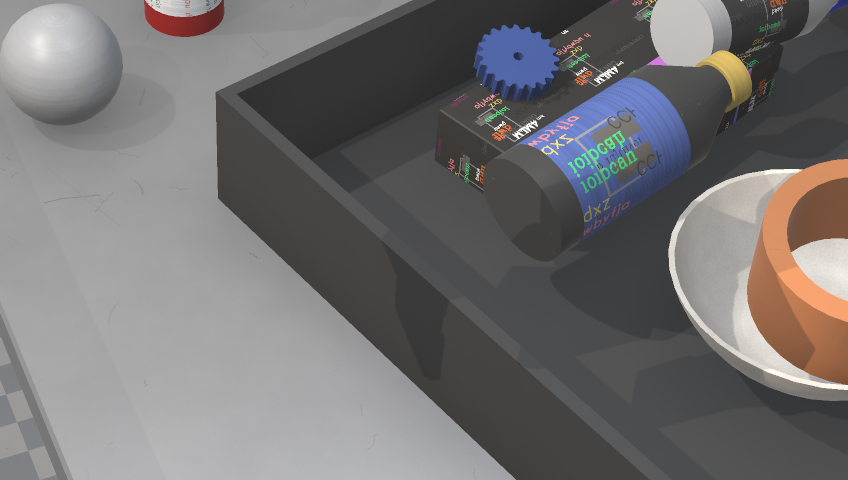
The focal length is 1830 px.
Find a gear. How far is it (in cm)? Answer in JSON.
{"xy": [516, 63], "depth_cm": 99.4}
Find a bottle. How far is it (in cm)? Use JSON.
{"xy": [611, 153], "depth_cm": 89.1}
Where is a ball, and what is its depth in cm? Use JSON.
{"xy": [61, 64], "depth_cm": 97.1}
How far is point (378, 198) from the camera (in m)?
0.988
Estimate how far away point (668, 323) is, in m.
0.935
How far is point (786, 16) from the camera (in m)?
1.008
